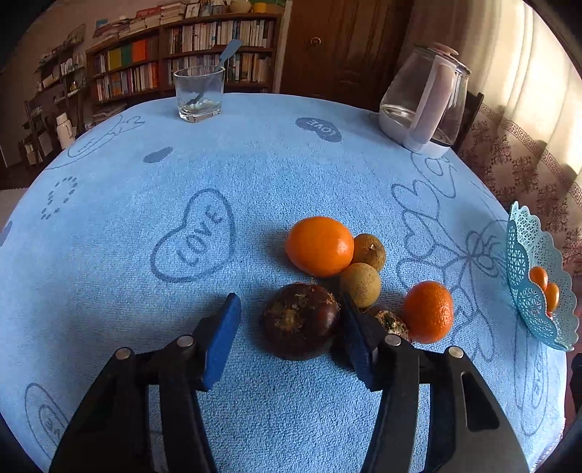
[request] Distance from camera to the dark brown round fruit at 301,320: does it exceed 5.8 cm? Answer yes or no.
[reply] yes
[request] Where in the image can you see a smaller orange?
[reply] 429,312
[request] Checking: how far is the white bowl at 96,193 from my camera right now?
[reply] I don't see a white bowl.
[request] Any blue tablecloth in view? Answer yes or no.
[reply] yes
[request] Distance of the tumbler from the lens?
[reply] Around 24.4 cm.
